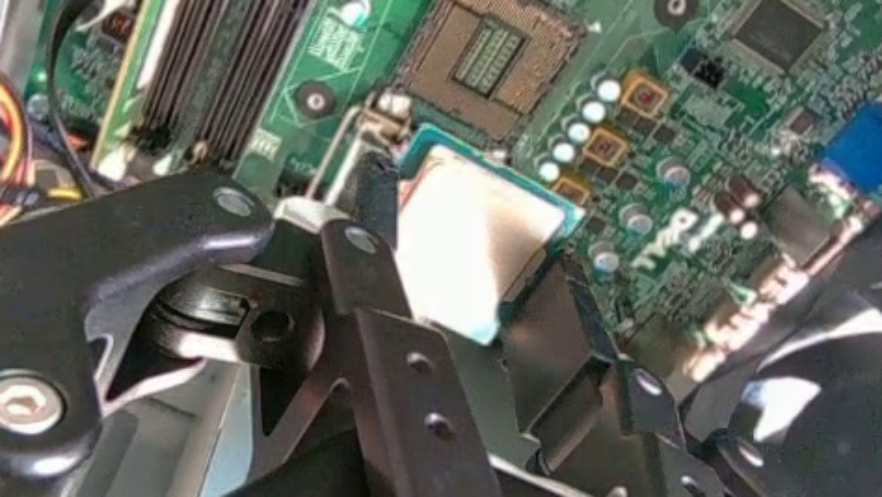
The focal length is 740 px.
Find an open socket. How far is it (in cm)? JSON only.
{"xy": [490, 43], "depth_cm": 20.8}
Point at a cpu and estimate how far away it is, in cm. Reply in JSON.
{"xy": [469, 237], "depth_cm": 14.9}
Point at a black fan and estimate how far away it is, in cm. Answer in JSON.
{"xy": [856, 443], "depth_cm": 16.0}
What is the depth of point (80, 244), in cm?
8.3
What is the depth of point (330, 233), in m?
0.111
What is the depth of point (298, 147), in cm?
23.3
